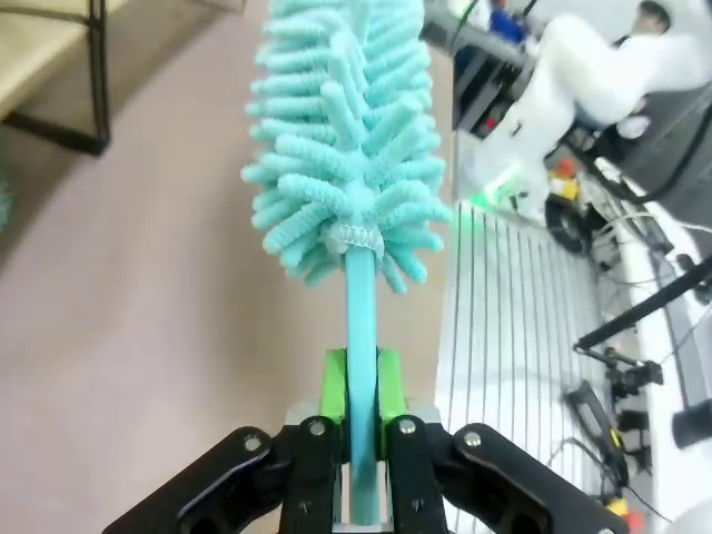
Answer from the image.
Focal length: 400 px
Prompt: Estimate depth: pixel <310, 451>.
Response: 9.7cm, roughly.

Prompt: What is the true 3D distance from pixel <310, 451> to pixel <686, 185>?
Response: Somewhere around 329.1cm.

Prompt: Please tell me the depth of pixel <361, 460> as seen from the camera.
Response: About 12.0cm.

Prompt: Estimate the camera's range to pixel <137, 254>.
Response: 34.0cm or so.

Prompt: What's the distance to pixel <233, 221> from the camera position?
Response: It's roughly 39.6cm from the lens.

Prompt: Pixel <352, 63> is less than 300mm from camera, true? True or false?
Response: True

